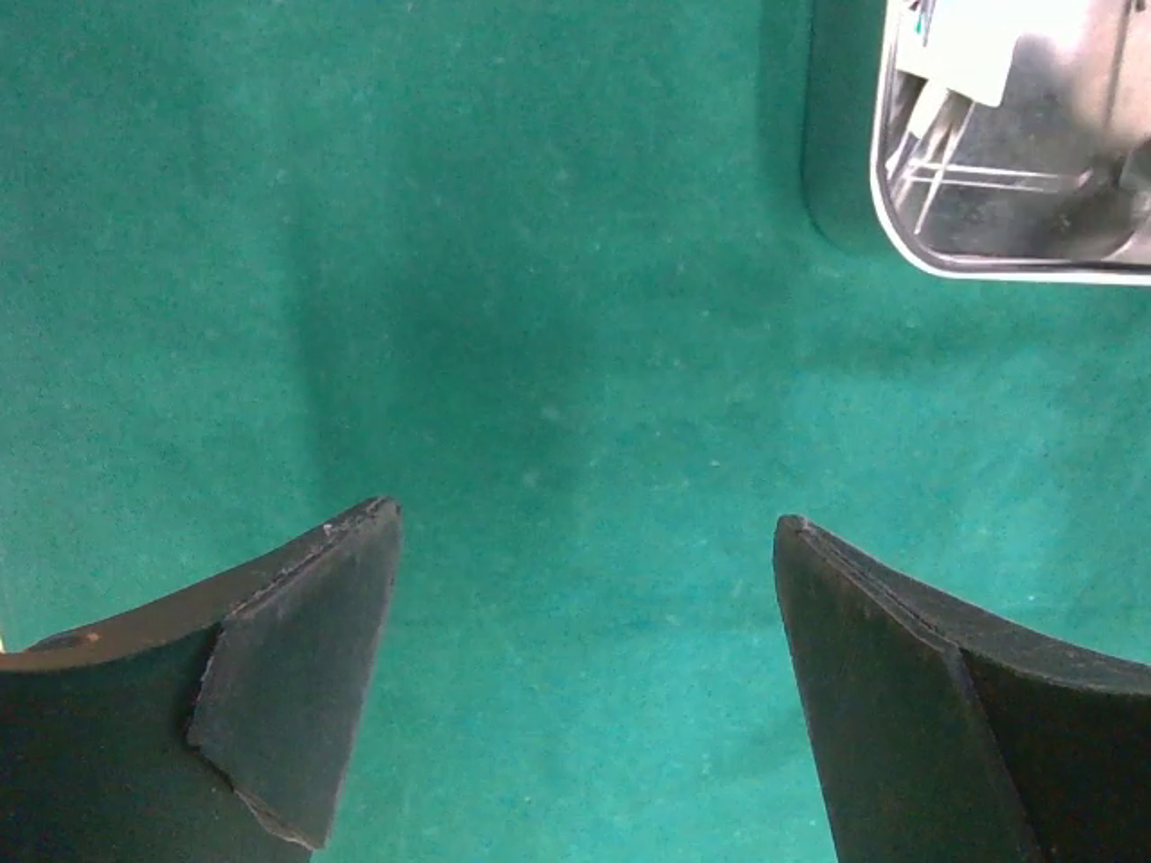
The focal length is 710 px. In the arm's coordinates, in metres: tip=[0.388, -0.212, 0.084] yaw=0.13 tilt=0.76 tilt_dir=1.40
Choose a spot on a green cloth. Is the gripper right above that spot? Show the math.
Green cloth: at (481, 261)
Spot straight below the gripper: (528, 467)
Error right in the picture ≈ -0.014 m
Error up in the picture ≈ 0.059 m
Picture right, in the arm's axes = (cos(yaw), sin(yaw)) = (cos(0.13), sin(0.13)) = (0.992, 0.130)
Picture up, in the arm's axes = (-sin(yaw), cos(yaw)) = (-0.130, 0.992)
Move = error right · picture right + error up · picture up = -0.014 · (0.992, 0.130) + 0.059 · (-0.130, 0.992) = (-0.022, 0.057) m
New position = tip + move = (0.388, -0.212) + (-0.022, 0.057) = (0.366, -0.155) m
Distance to move = √((-0.022)² + 0.057²) = 0.061 m
Lined up (within 0.02 m)? 0.061 ≥ 0.02, so no
